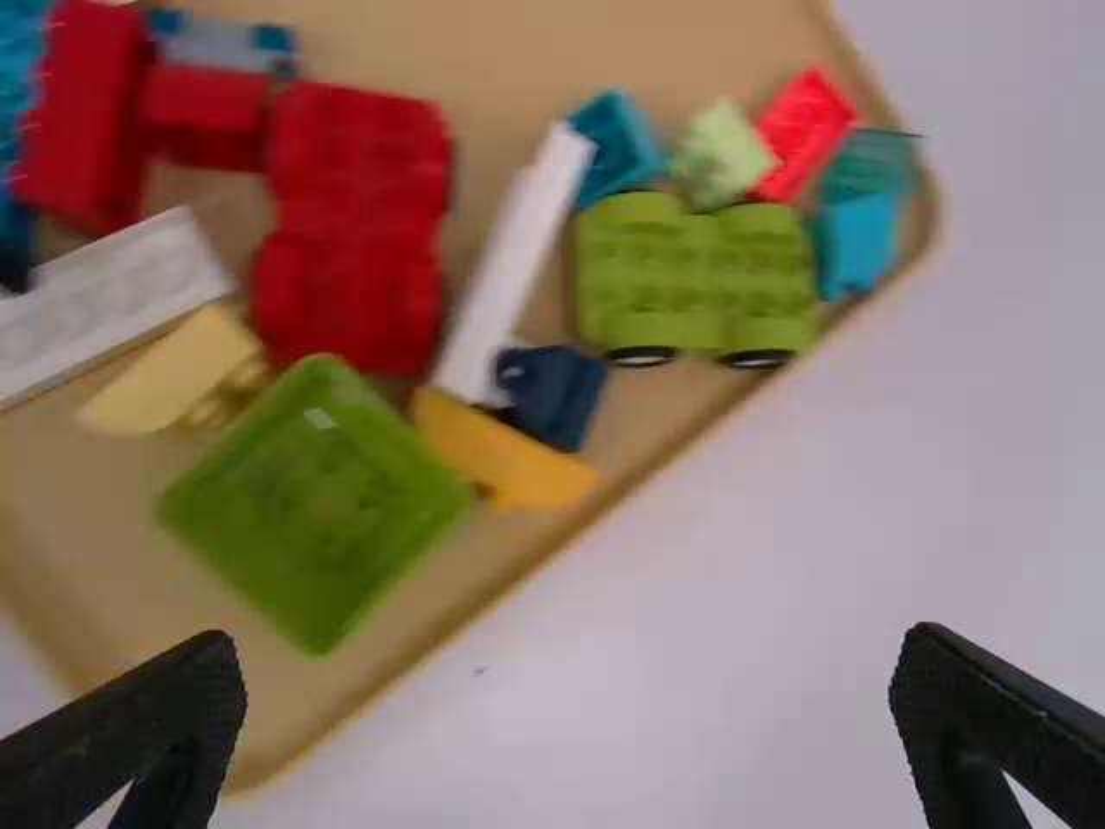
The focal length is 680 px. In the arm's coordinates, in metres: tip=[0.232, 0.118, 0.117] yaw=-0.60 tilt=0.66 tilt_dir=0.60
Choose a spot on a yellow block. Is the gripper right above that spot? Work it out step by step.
Yellow block: pixel (524, 474)
Going straight down, the gripper lands at: (452, 582)
Offset right in the picture ≈ 0.018 m
Offset up in the picture ≈ 0.036 m
Picture right, in the arm's axes = (cos(yaw), sin(yaw)) = (cos(-0.60), sin(-0.60)) = (0.825, -0.565)
Picture up, in the arm's axes = (-sin(yaw), cos(yaw)) = (0.565, 0.825)
Move = offset right × picture right + offset up × picture up = 0.018 × (0.825, -0.565) + 0.036 × (0.565, 0.825) = (0.035, 0.020) m
New position = tip + move = (0.232, 0.118) + (0.035, 0.020) = (0.267, 0.138) m
Length of the move = √(0.035² + 0.020²) = 0.040 m
Lined up (within 0.02 m)? 0.040 ≥ 0.02, so no
